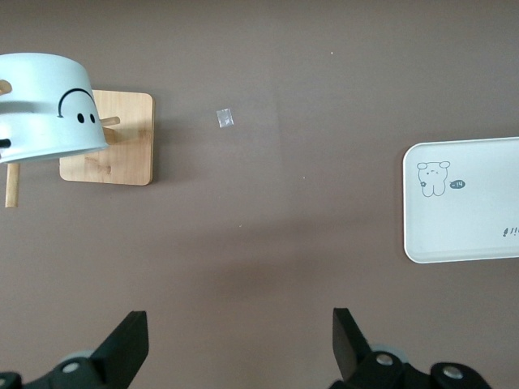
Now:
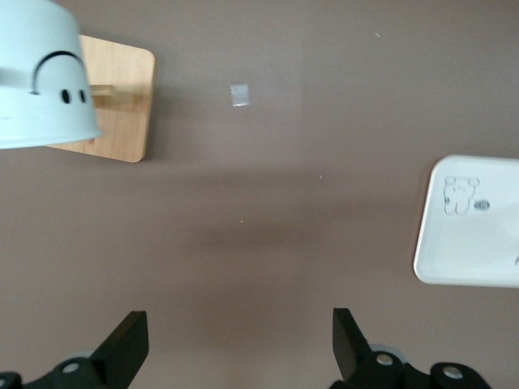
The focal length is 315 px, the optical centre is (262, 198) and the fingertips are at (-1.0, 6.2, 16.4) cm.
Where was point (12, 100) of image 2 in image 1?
[46, 123]
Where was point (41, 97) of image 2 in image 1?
[64, 119]
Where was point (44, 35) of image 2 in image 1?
[65, 78]
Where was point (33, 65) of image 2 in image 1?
[58, 98]
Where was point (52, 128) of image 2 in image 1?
[72, 139]
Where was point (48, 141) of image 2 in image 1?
[70, 148]
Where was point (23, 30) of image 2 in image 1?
[51, 77]
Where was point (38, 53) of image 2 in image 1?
[61, 91]
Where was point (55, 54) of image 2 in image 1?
[72, 90]
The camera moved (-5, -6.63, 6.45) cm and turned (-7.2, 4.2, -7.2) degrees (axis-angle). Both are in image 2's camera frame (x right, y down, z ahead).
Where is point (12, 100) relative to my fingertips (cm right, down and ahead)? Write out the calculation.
Same point in image 1: (46, 123)
Lens distortion: small
Corrected for the turn = (46, 123) rotated by (7.2, -4.2, 7.2) degrees = (14, 43)
Shift in y = 43 - 100 = -57 px
Pixels from centre = 43 - 198 = -155 px
Depth = (focal length · move down - pixels from centre · move ahead) / shift = (315 · (-6.63) - (-155) · 6.45) / (-57) = (-2088.45 - (-999.75)) / (-57) = -1088.7 / (-57) = 19.1 cm
Right of the camera ≈ -15.3 cm
Down from the camera ≈ -6.0 cm
From the fingertips = (right, down, depth) - fingertips = (-15.3, -6.0, 19.1) - (-1.0, 6.2, 16.4) = (-14.3, -12.2, 2.7) cm
Between the fingers? no
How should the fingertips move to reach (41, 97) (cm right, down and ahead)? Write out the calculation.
Same point in image 1: (64, 119)
Lens distortion: small
Corrected for the turn = (64, 119) rotated by (7.2, -4.2, 7.2) degrees = (35, 41)
Shift in y = 41 - 97 = -56 px
Pixels from centre = 41 - 198 = -157 px
Depth = (focal length · move down - pixels from centre · move ahead) / shift = (315 · (-6.63) - (-157) · 6.45) / (-56) = (-2088.45 - (-1012.65)) / (-56) = -1075.8 / (-56) = 19.2 cm
Right of the camera ≈ -13.6 cm
Down from the camera ≈ -6.2 cm
From the fingertips = (right, down, depth) - fingertips = (-13.6, -6.2, 19.2) - (-1.0, 6.2, 16.4) = (-12.6, -12.4, 2.8) cm
Between the fingers? no
